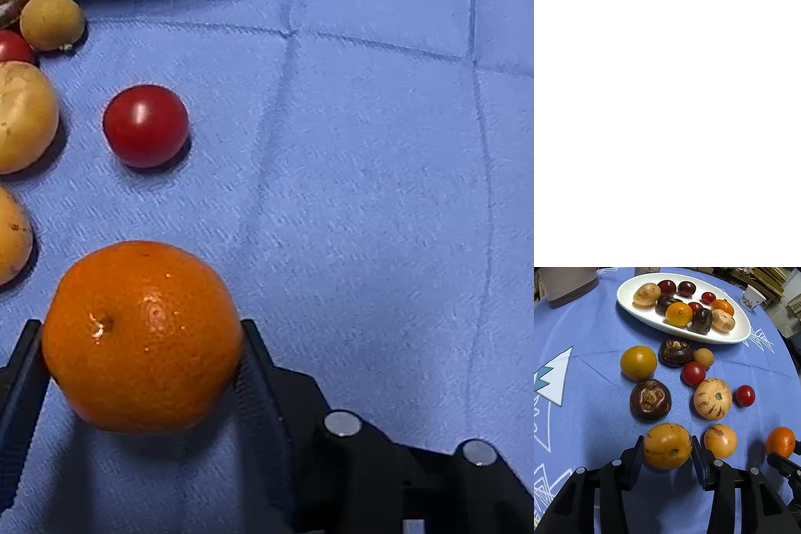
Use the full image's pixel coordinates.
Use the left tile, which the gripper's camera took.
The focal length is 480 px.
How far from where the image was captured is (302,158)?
0.173 m

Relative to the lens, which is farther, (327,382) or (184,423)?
(327,382)

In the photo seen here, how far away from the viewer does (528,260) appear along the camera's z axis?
0.162m

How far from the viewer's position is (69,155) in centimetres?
17.5

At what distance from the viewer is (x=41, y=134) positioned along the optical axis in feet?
0.517

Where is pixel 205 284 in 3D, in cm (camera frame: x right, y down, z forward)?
(-1.4, 0.4, 10.6)

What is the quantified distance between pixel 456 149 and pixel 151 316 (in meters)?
0.137

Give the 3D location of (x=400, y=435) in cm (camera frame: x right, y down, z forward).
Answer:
(4.7, 5.5, 14.9)

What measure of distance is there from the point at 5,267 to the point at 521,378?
7.39 inches

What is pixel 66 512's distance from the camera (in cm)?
14.1

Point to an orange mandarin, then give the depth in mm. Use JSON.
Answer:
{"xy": [141, 337], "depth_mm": 93}

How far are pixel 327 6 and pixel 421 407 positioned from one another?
16.6cm

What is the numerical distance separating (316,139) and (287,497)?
0.436ft

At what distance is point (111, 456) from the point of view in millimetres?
147

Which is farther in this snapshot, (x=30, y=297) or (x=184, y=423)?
(x=30, y=297)

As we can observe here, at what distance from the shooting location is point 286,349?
0.514 feet

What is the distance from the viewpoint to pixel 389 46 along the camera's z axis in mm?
184

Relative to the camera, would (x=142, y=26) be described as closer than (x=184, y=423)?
No
